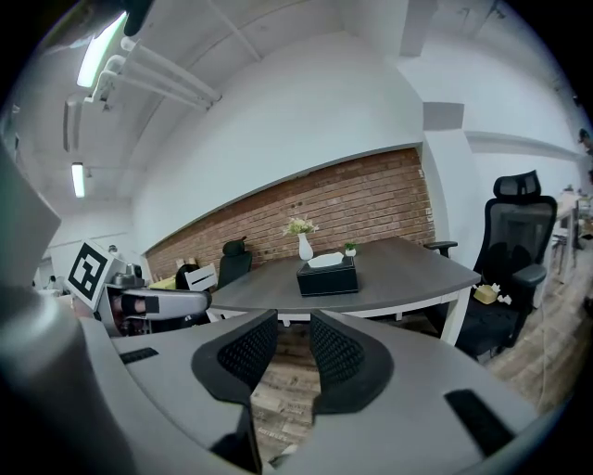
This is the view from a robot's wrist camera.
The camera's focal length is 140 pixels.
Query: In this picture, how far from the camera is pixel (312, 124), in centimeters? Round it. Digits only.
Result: 89
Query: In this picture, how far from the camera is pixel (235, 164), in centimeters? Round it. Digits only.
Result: 116
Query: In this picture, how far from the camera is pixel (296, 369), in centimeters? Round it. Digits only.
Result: 82
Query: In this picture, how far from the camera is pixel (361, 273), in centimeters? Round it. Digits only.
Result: 57
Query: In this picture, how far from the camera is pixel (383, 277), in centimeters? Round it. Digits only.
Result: 47
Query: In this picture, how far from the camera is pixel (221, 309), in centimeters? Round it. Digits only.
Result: 57
